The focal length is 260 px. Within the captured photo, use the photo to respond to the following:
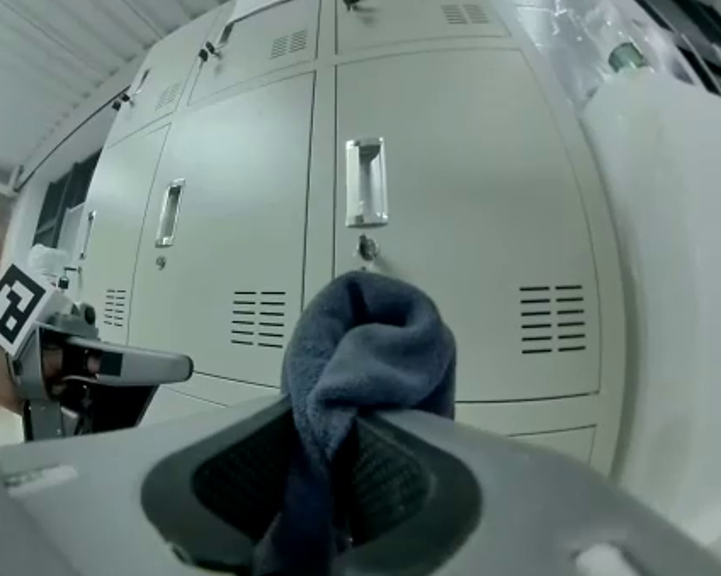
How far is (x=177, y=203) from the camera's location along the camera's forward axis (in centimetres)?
31.4

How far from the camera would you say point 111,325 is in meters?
0.311

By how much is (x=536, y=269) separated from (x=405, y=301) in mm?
191

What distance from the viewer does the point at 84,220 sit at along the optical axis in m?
0.376

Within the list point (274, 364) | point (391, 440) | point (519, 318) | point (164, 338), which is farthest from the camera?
point (164, 338)

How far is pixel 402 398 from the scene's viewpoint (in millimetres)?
93

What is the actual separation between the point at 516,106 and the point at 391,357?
335 millimetres

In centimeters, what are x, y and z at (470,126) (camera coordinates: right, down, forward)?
(13.0, -17.9, 25.4)

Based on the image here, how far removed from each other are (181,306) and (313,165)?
0.823 feet

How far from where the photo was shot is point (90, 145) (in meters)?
1.526

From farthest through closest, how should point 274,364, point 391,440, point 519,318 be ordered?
1. point 274,364
2. point 519,318
3. point 391,440

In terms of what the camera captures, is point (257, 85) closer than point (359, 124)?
No

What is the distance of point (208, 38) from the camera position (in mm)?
387

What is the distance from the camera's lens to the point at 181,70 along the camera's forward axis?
1.259 feet

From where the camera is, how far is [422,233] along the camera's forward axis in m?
0.249

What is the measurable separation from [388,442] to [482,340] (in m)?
0.183

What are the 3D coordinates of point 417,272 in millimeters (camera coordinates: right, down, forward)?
(54, -14, 245)

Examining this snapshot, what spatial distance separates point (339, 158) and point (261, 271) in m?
0.159

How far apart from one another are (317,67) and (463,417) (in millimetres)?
482

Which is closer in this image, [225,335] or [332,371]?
[332,371]

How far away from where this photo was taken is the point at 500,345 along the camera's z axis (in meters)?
0.224

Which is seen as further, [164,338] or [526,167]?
[164,338]

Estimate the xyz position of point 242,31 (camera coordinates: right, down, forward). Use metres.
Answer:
(-0.236, -0.558, 0.362)
